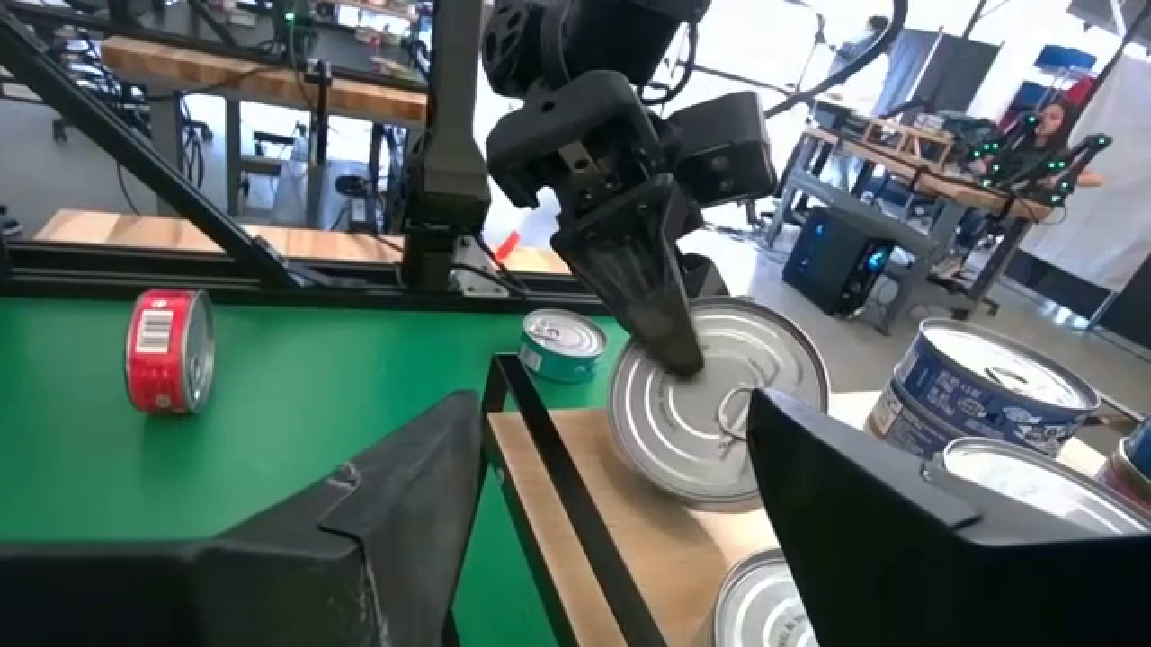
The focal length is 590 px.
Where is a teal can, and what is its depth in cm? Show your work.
Pixel: (567, 345)
Edge pixels: (521, 341), (603, 351)
Apparent span = √((603 − 521)² + (351 − 341)²) = 83 px
True span ≈ 8.0 cm
Distance = focal length × true span ÷ apparent span = 590 × 8.0 ÷ 83 = 56.9 cm
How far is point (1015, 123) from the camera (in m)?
3.19
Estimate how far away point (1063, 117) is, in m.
3.13
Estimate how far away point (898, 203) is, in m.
3.62
